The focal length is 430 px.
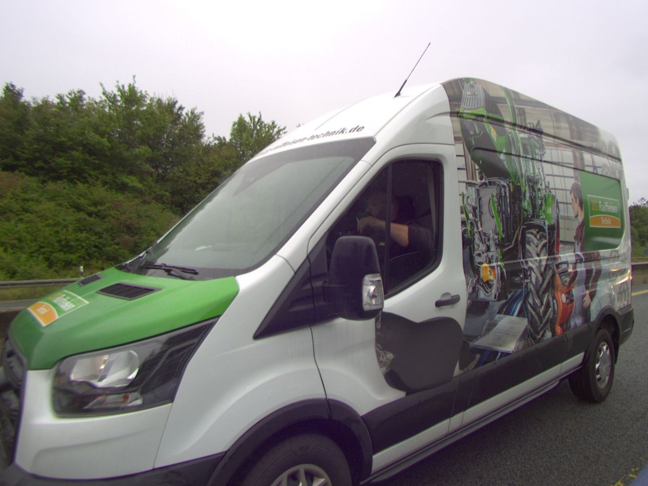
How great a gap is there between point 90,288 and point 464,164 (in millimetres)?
2289

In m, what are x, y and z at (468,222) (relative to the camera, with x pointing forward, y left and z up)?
(2.73, -0.91, 0.12)

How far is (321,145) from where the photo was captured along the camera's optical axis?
277cm

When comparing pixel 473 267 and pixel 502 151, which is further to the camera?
pixel 502 151

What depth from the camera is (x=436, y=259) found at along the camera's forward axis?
2.66m

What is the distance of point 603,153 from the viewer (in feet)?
14.4

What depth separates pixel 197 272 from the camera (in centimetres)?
223

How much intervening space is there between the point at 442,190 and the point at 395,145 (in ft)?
1.71

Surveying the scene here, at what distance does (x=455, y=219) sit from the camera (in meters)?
2.67

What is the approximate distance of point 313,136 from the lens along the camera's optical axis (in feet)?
9.65

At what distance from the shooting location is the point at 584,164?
3911 millimetres

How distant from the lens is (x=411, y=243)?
2558mm

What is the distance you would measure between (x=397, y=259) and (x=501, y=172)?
1184 millimetres

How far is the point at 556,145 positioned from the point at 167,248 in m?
3.20

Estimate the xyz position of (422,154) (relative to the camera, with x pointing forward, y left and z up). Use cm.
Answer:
(249, -57, 49)

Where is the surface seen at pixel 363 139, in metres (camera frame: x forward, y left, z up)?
(2.47, -0.22, 0.57)

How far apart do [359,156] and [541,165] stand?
181cm

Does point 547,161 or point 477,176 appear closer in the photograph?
point 477,176

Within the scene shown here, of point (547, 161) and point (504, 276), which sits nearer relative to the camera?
point (504, 276)

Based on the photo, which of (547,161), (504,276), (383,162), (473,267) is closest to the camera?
(383,162)

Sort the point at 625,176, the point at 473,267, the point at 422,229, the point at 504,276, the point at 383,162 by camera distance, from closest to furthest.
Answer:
the point at 383,162 → the point at 422,229 → the point at 473,267 → the point at 504,276 → the point at 625,176

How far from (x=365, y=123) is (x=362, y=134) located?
0.14m

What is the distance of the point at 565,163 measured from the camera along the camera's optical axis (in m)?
3.70
